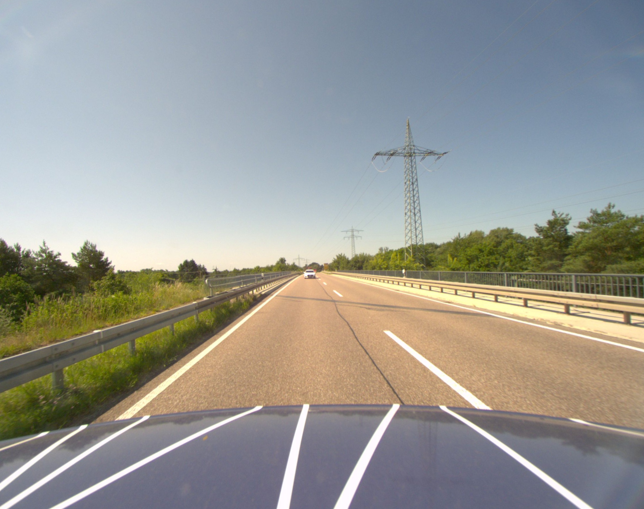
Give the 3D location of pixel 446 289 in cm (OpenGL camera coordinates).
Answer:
(590, -171, -1299)

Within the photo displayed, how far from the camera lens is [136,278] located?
17754mm

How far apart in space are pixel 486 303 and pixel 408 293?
18.4ft

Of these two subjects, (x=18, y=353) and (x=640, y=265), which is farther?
(x=640, y=265)

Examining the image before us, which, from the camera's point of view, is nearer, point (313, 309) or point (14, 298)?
point (313, 309)

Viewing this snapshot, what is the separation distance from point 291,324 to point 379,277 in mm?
18128

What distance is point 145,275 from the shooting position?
17.2m

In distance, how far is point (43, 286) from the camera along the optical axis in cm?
3657

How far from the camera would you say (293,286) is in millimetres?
23725

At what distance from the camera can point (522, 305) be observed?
31.9 feet

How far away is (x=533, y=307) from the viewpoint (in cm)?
927

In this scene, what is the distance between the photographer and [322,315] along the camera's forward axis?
9.31 m

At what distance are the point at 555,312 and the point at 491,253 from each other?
89.4 ft

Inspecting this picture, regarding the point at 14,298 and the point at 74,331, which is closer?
the point at 74,331

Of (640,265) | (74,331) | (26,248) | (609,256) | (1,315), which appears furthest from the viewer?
(26,248)

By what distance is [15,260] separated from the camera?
3682 centimetres

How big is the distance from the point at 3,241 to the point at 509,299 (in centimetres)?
5896

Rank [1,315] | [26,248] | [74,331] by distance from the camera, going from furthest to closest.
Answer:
[26,248] → [1,315] → [74,331]

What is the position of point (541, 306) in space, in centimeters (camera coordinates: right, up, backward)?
(741, -177, -939)

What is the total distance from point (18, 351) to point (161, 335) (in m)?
3.47

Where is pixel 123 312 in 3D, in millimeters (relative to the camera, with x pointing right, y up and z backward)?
(-7844, -2300, -9915)

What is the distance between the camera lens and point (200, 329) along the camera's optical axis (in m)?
6.49

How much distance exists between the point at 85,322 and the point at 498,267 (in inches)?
1397
